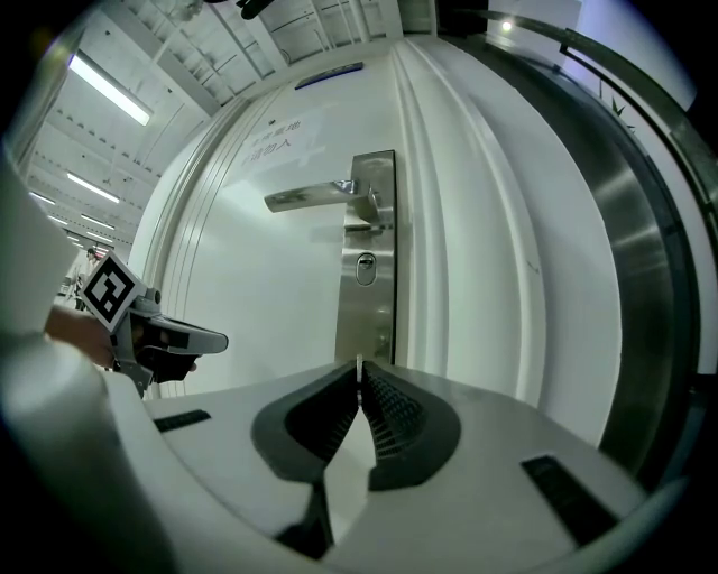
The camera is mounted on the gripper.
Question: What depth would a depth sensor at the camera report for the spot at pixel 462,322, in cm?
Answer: 12.9 cm

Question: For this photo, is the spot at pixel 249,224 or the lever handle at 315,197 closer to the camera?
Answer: the lever handle at 315,197

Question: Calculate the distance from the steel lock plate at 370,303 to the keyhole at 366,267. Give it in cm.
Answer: 4.1 cm

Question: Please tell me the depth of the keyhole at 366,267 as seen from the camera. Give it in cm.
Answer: 19.1 cm

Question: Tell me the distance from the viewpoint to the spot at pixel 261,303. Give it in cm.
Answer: 23.5 cm

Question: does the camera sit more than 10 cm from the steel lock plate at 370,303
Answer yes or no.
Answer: yes

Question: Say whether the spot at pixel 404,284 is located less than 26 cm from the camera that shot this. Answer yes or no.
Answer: yes

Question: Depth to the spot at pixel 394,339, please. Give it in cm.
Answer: 16.8 cm

